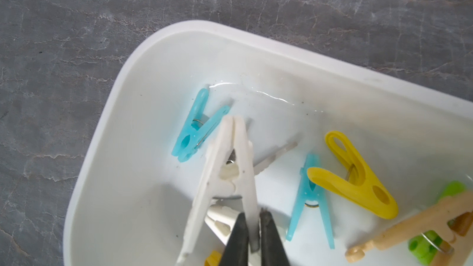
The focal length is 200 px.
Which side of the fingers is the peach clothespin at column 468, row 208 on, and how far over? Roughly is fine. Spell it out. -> right: four inches
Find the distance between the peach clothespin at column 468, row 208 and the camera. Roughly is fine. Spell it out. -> four inches
